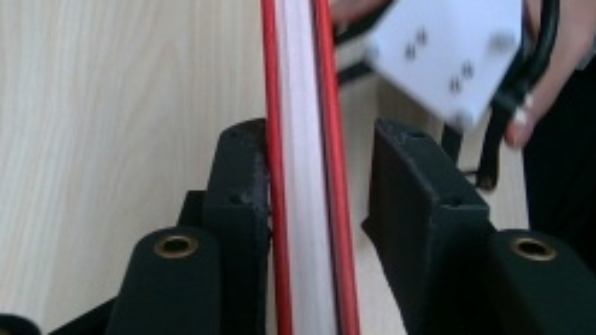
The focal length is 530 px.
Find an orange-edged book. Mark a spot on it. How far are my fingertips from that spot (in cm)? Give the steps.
Where the fingertips would meet: at (319, 162), depth ≈ 11.4 cm
Orange-edged book: at (312, 237), depth ≈ 9.1 cm
Forward = object depth - fingertip depth = 9.1 - 11.4 = -2.3 cm
Right of the fingertips ≈ -0.3 cm
Down from the fingertips ≈ 1.2 cm
Total distance = √(forward² + right² + down²) = √((-2.3)² + (-0.3)² + 1.2²) = 2.6 cm
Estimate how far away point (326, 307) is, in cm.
8.7
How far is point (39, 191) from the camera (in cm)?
32.7
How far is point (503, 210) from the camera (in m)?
0.324
